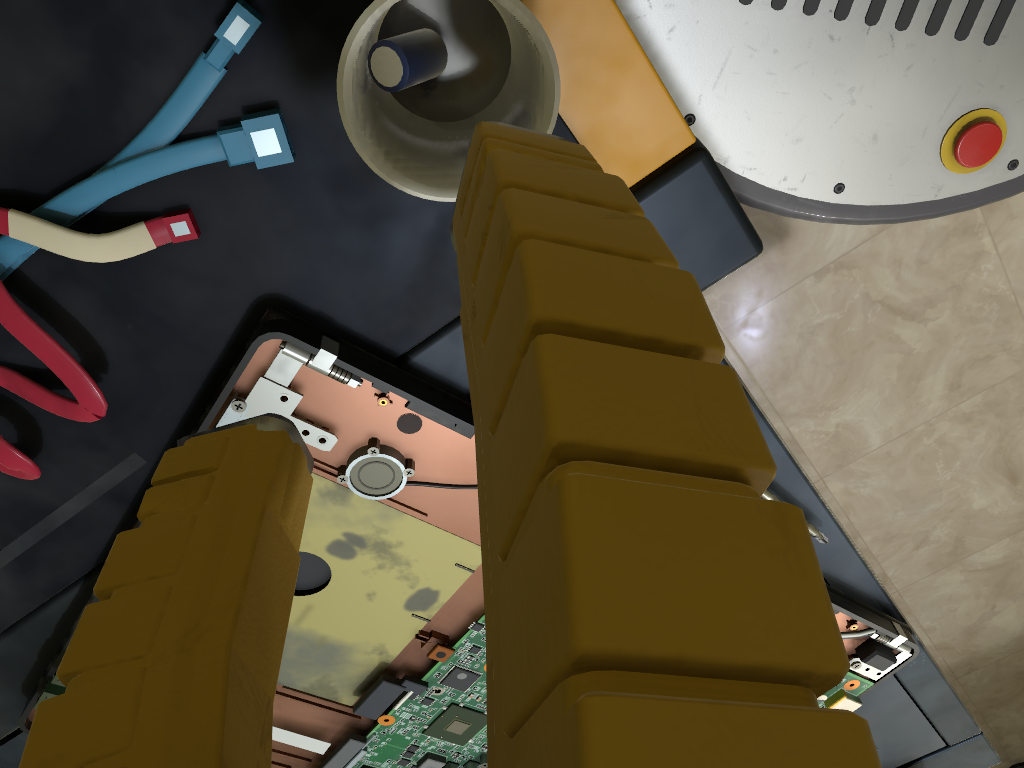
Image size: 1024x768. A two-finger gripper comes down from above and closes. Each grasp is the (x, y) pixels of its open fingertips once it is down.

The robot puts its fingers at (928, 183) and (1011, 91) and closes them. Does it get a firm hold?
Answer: Yes

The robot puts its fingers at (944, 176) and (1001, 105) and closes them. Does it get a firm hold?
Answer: Yes

